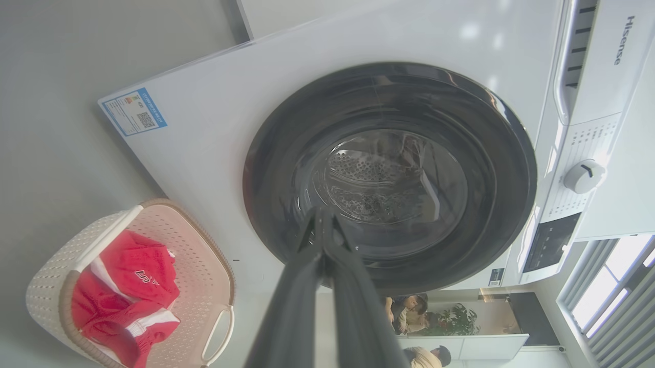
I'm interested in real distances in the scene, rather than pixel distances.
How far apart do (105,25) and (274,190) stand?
0.479m

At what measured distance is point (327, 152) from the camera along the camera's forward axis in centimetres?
41.1

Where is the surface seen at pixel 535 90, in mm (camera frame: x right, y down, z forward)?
(271, -140, 318)

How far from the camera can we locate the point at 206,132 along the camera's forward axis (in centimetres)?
41.5

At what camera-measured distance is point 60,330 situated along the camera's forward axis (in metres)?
0.257

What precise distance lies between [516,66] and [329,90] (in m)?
0.234

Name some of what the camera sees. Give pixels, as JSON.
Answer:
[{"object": "plant", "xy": [450, 322]}]

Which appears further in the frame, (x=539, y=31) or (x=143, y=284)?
(x=143, y=284)

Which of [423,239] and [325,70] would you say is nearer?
[325,70]

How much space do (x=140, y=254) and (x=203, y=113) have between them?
27.1 centimetres

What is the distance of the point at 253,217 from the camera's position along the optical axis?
468mm

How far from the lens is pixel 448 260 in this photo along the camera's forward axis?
471 mm

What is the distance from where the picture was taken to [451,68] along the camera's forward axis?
1.004 ft

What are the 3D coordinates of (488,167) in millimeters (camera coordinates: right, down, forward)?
(229, -42, 356)

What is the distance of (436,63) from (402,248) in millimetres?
339

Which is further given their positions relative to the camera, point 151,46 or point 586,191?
point 151,46

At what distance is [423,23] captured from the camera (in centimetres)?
28.4

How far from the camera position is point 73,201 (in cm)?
38.7
